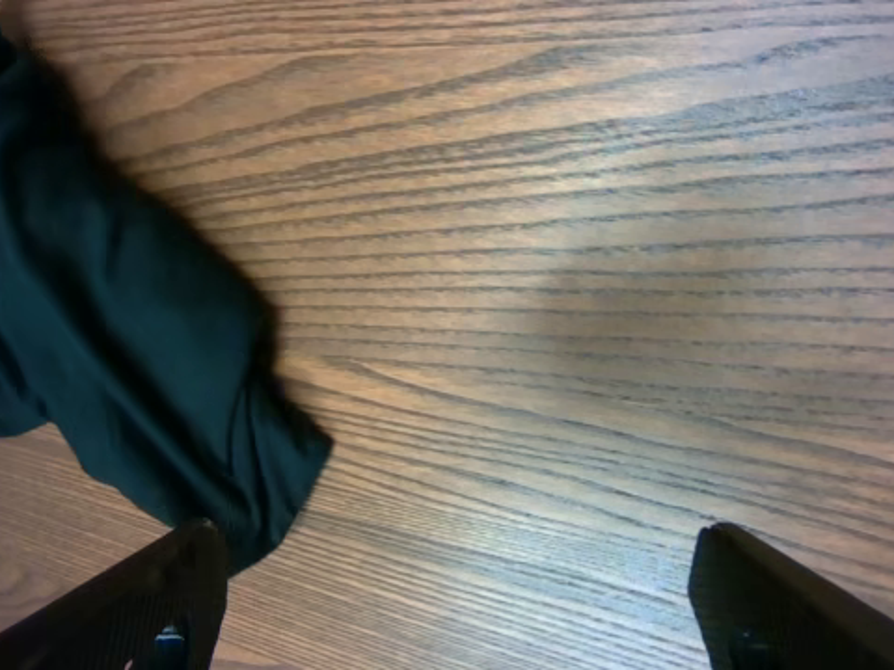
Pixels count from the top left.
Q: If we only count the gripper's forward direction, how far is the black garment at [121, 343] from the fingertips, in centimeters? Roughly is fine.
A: Approx. 16 centimeters.
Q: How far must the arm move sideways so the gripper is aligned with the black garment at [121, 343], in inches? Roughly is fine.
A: Left by 6 inches.
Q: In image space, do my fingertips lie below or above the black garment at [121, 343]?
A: Below.
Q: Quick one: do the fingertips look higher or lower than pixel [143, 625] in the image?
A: Higher.
